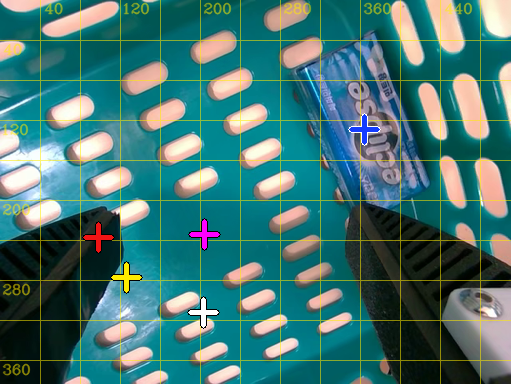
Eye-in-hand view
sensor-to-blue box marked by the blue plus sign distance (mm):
141
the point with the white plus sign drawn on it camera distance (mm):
174
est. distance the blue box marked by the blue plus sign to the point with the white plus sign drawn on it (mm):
128
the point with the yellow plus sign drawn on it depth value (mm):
164
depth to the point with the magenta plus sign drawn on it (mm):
164
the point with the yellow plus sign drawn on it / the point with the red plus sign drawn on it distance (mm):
76
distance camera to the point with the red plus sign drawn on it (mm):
97
